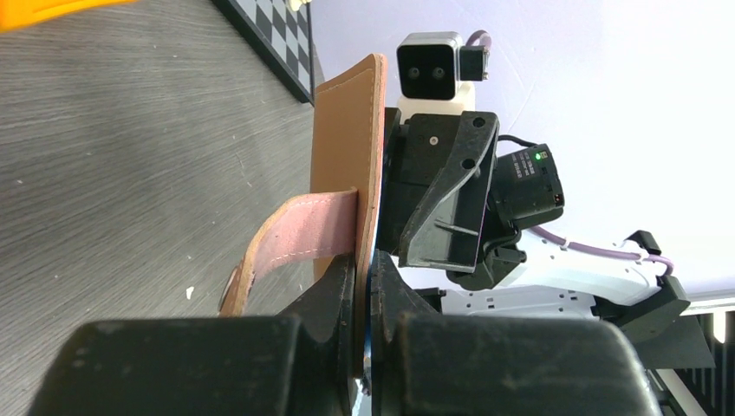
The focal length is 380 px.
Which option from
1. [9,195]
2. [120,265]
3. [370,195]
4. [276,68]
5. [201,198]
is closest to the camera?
[370,195]

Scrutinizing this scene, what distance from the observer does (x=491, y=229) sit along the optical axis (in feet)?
1.098

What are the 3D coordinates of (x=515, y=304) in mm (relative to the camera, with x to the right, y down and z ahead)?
(196, 127, 495)

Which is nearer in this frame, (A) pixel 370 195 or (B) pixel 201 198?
(A) pixel 370 195

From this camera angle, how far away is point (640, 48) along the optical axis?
63.5 centimetres

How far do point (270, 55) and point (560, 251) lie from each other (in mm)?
411

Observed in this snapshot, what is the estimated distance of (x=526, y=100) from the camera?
0.690 meters

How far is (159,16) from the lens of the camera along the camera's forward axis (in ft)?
1.036

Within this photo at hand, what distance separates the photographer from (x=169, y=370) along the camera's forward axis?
0.101 ft

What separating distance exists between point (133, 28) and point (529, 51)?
0.616 meters

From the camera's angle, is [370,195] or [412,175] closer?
[370,195]

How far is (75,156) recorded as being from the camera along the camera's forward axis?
22.4cm

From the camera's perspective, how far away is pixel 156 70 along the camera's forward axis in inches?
11.90

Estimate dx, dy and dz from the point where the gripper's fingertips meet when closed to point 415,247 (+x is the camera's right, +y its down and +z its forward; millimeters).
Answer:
(26, 0, 30)

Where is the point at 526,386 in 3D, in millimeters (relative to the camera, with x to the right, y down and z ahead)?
(13, 14, 30)

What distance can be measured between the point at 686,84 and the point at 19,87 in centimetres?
87.9

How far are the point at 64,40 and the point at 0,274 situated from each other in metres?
0.148

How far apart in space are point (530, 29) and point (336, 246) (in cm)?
68.2

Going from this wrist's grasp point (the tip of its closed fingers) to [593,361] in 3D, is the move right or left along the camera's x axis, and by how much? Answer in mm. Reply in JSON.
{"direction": "right", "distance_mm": 22}

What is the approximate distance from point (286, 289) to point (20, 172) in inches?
10.78

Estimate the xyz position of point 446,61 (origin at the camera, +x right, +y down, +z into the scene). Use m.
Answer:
(0.054, -0.100, 0.254)

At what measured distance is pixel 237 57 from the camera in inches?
16.78

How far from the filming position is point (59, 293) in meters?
0.201

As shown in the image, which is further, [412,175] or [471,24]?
[471,24]

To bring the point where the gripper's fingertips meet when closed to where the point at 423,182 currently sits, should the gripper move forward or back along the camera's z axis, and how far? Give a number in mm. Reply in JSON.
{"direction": "forward", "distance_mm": 99}

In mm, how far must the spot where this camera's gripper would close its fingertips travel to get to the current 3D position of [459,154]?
104

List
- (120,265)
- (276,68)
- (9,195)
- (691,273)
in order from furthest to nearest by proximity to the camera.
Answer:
(691,273), (276,68), (120,265), (9,195)
